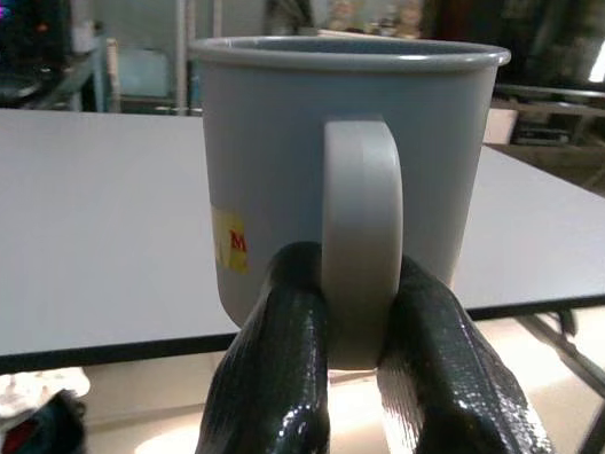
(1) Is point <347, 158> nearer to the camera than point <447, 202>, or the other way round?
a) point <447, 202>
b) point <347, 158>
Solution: b
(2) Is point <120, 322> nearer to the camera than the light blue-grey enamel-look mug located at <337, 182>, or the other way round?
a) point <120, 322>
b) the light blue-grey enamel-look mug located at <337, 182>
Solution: b
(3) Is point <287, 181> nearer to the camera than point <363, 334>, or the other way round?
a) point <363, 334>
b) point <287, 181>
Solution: a
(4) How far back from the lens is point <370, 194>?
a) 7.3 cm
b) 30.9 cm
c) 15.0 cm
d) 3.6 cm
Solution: a
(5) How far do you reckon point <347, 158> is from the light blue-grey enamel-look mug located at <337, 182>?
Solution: 0.5 cm.
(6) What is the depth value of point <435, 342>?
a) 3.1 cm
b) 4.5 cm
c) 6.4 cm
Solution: c
